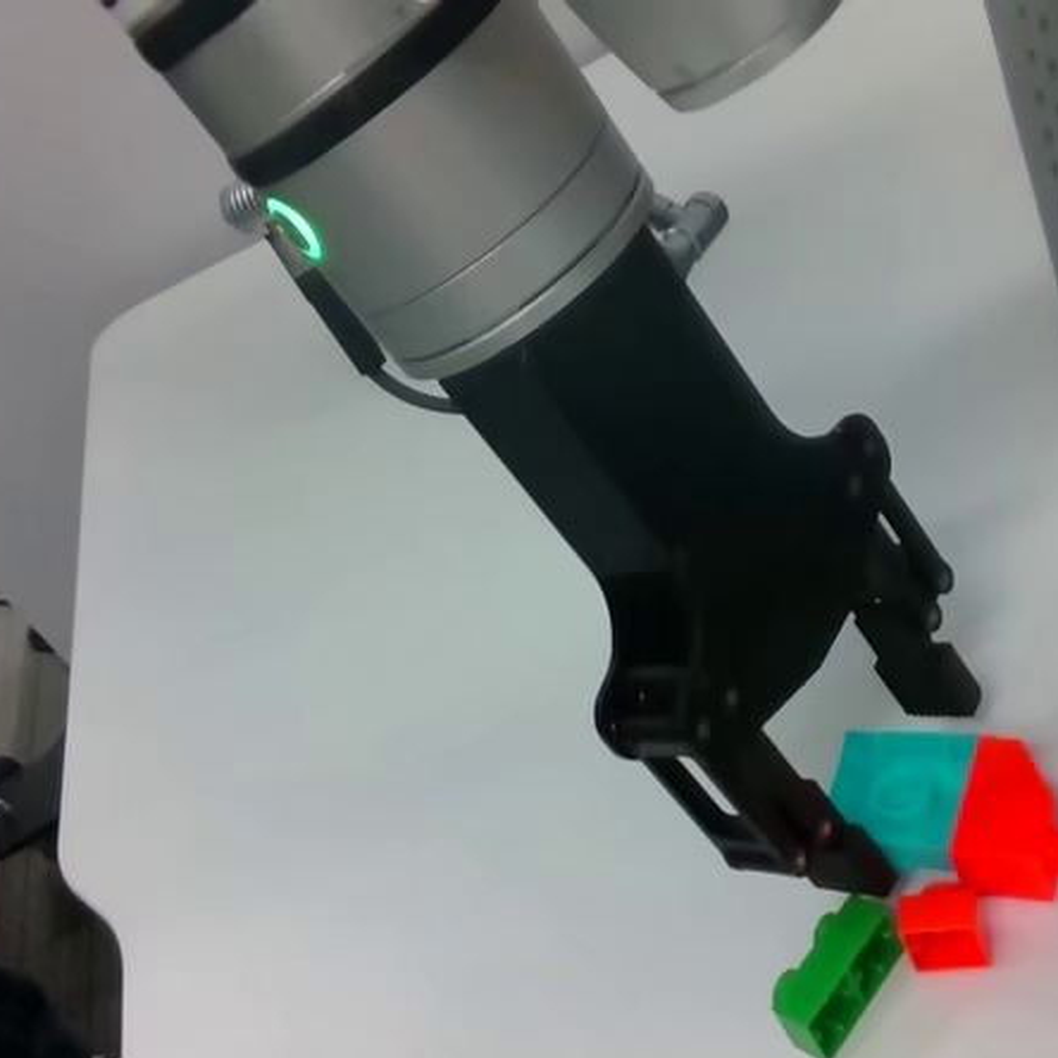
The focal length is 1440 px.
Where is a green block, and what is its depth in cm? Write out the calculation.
Location: (820, 999)
Edge pixels: (792, 1039), (880, 906)
Size in the image = √((880 - 792)² + (1039 - 906)²) = 159 px
Physical size ≈ 3.2 cm
Distance from the camera = focal length × physical size / size in the image = 1440 × 3.2 / 159 = 29.0 cm
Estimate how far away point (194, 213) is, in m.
0.735
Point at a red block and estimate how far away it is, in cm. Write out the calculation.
Location: (944, 935)
Edge pixels: (939, 884), (946, 967)
Size in the image = √((946 - 939)² + (967 - 884)²) = 83 px
Physical size ≈ 1.7 cm
Distance from the camera = focal length × physical size / size in the image = 1440 × 1.7 / 83 = 29.5 cm
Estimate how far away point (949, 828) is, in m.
0.306
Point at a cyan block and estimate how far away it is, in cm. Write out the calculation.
Location: (901, 780)
Edge pixels: (835, 783), (959, 808)
Size in the image = √((959 - 835)² + (808 - 783)²) = 126 px
Physical size ≈ 2.8 cm
Distance from the camera = focal length × physical size / size in the image = 1440 × 2.8 / 126 = 32.0 cm
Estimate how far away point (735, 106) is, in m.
0.616
